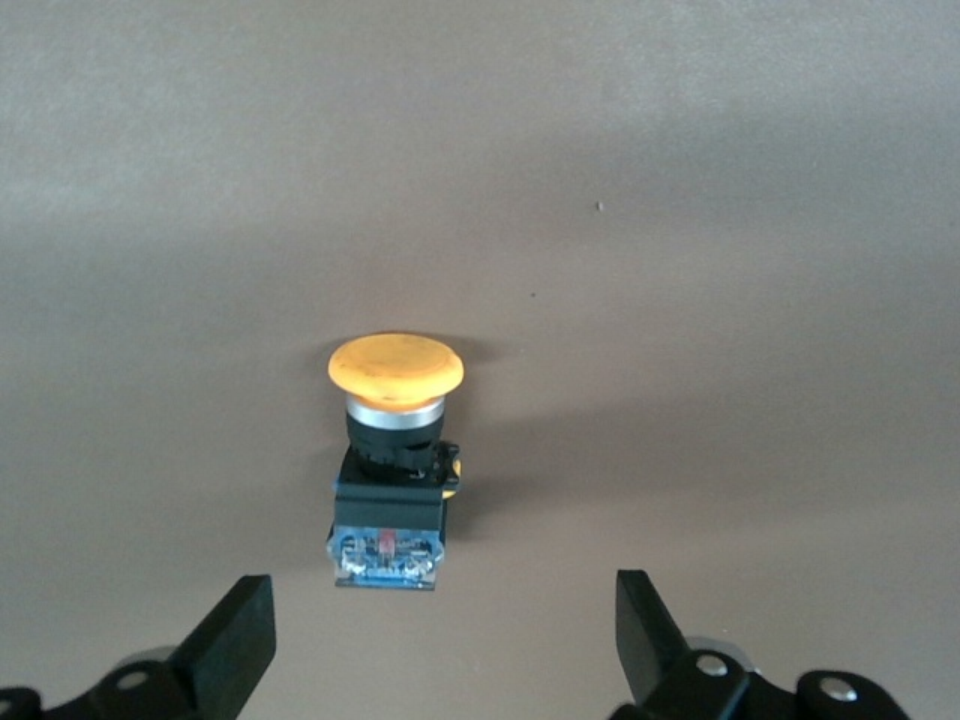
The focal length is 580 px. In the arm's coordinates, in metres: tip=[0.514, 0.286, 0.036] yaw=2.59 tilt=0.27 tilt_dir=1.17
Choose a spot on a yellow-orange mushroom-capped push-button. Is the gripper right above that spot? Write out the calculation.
Yellow-orange mushroom-capped push-button: at (398, 480)
Where the gripper would land: (449, 537)
Gap right in the image: about -0.014 m
Gap up in the image: about 0.022 m
Image right, in the arm's axes = (cos(yaw), sin(yaw)) = (cos(2.59), sin(2.59)) = (-0.852, 0.524)
Image up, in the arm's axes = (-sin(yaw), cos(yaw)) = (-0.524, -0.852)
Move = gap right * image right + gap up * image up = -0.014 * (-0.852, 0.524) + 0.022 * (-0.524, -0.852) = (0.000, -0.026) m
Goal = tip + move = (0.514, 0.286) + (0.000, -0.026) = (0.514, 0.260) m
Distance to move = sqrt(0.000^2 + (-0.026)^2) = 0.026 m
Lined up (within 0.02 m)? 0.026 >= 0.02, so no
